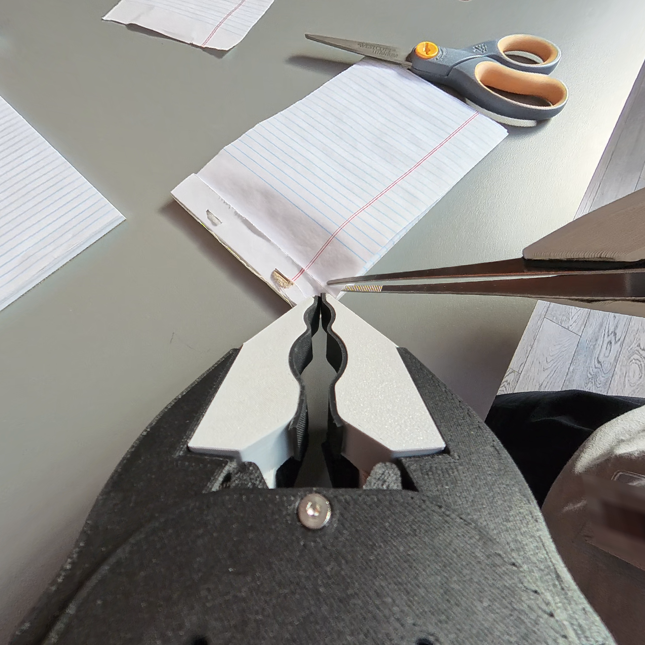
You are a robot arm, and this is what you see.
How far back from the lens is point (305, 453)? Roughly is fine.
Approx. 14 cm.
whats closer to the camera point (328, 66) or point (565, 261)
Point (565, 261).
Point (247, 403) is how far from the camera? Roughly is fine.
Approx. 8 cm.
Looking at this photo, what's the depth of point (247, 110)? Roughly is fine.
Approx. 21 cm.
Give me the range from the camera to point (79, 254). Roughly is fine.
Approx. 17 cm.
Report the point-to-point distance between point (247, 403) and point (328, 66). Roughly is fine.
Approx. 27 cm.
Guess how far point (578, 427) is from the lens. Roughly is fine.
Approx. 30 cm.
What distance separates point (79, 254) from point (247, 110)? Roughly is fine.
Approx. 16 cm.
